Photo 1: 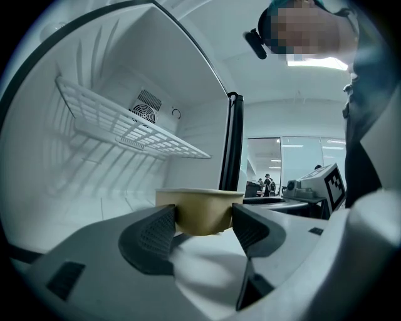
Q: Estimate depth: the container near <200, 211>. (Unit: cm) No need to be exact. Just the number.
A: 8
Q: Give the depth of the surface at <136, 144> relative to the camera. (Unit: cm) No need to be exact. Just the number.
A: 26
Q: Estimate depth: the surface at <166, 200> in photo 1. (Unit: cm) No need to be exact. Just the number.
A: 10
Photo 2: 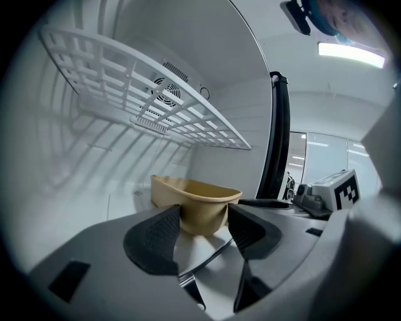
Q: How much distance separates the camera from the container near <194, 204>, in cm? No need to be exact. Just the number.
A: 8
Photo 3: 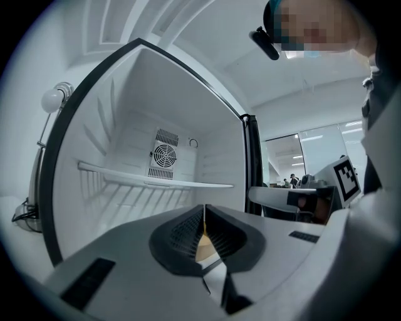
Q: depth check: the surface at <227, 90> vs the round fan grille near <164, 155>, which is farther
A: surface at <227, 90>
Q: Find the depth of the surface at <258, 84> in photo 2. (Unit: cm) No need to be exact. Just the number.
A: 22
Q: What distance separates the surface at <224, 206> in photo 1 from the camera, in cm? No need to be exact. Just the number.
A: 9
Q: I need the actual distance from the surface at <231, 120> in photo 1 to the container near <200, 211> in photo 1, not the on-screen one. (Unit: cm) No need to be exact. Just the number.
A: 32
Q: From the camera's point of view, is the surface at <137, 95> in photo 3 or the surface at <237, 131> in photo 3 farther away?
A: surface at <237, 131> in photo 3
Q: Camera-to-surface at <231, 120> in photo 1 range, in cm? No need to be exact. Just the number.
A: 31
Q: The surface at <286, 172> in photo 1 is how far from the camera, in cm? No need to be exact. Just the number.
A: 180
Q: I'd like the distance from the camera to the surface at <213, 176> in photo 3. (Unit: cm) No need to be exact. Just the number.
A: 36
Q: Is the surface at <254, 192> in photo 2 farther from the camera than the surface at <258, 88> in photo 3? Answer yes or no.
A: No.
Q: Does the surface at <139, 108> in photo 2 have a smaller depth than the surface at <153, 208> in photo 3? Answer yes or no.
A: Yes.
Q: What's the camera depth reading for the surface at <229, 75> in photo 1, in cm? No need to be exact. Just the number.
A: 175
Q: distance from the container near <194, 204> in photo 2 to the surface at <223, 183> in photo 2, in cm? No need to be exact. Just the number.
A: 17
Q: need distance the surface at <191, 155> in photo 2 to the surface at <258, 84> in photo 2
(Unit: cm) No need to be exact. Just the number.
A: 31
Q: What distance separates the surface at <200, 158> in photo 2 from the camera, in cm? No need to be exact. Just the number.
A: 31
